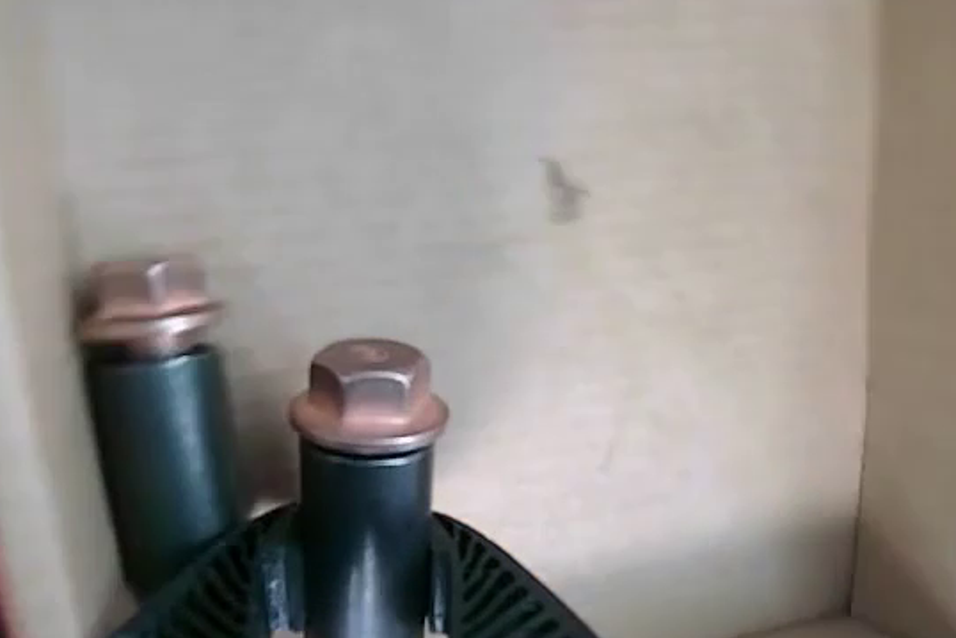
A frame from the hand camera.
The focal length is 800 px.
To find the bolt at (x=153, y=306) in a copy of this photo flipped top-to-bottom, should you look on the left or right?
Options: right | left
left
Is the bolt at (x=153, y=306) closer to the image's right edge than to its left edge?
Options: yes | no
no
